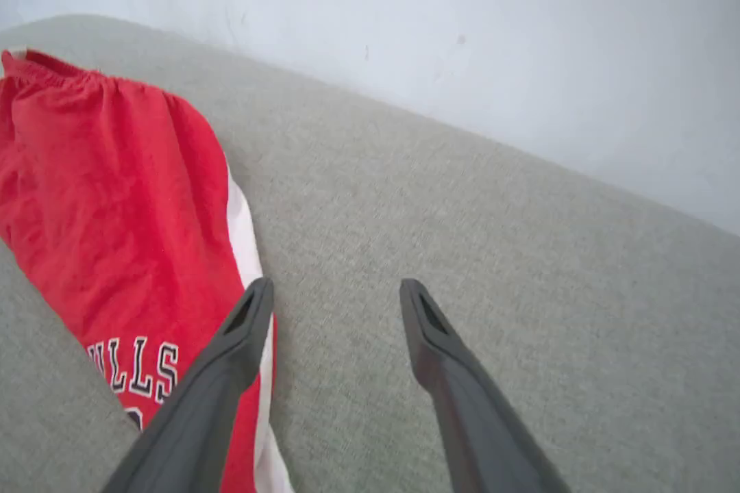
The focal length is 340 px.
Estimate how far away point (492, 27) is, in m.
0.385
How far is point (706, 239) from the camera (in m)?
0.280
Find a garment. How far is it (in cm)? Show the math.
Location: (112, 199)
Opposite edges: (26, 275), (215, 135)
Size in pixels = √((215 − 26)² + (275 − 135)²) = 235 px
Physical size ≈ 14.1 cm
Distance = focal length × physical size / size in pixels = 340 × 14.1 / 235 = 20.4 cm
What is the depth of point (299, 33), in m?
0.521
